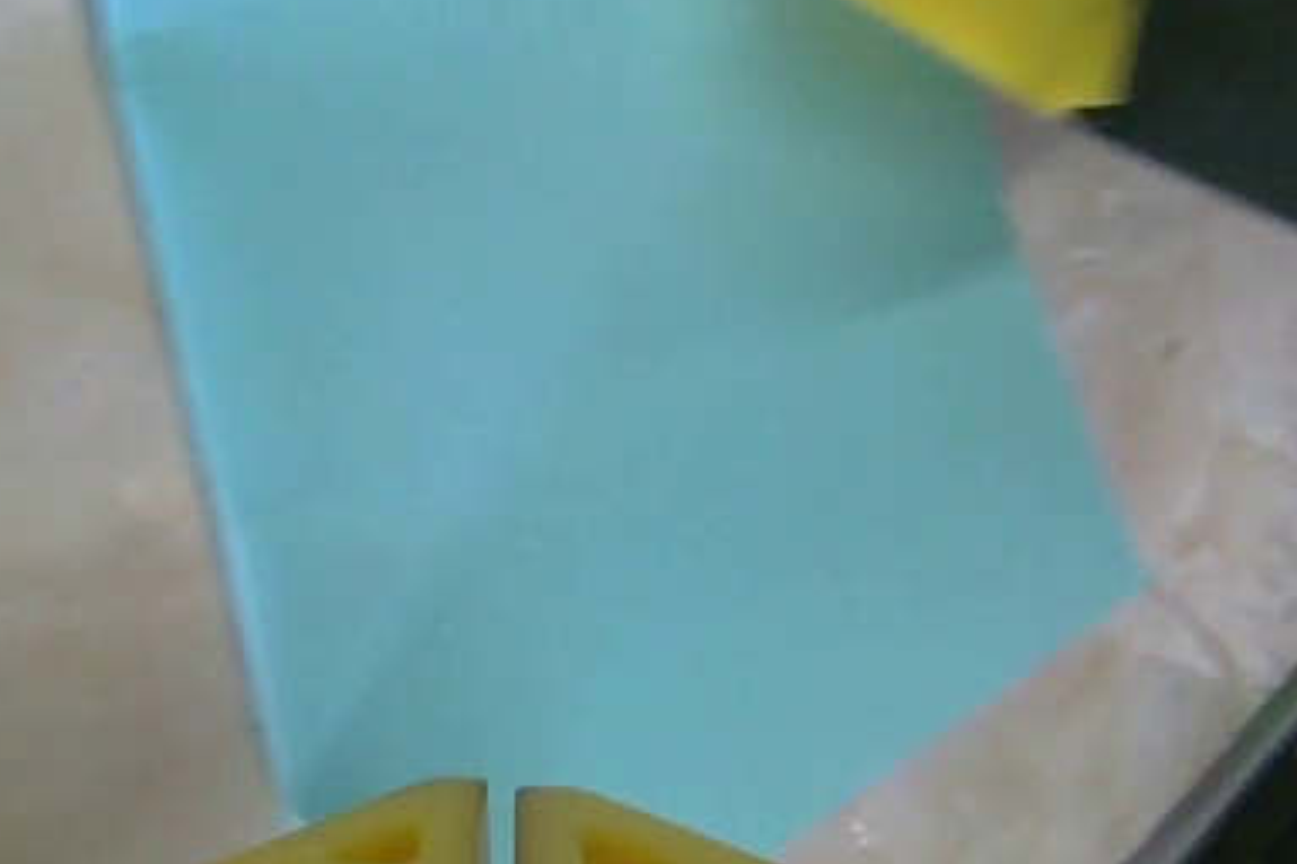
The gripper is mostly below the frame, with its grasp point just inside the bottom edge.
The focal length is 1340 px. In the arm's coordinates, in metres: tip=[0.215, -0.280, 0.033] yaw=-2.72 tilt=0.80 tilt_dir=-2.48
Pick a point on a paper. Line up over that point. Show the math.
Paper: pixel (645, 452)
Spot straight below the gripper: (315, 731)
Error right in the image ≈ 0.040 m
Error up in the image ≈ 0.014 m
Image right, in the arm's axes = (cos(yaw), sin(yaw)) = (cos(-2.72), sin(-2.72)) = (-0.912, -0.409)
Image up, in the arm's axes = (-sin(yaw), cos(yaw)) = (0.409, -0.912)
Move = error right × image right + error up × image up = 0.040 × (-0.912, -0.409) + 0.014 × (0.409, -0.912) = (-0.031, -0.029) m
New position = tip + move = (0.215, -0.280) + (-0.031, -0.029) = (0.184, -0.309) m
Length of the move = √((-0.031)² + (-0.029)²) = 0.042 m
Already lined up (within 0.02 m)? 0.042 ≥ 0.02, so no
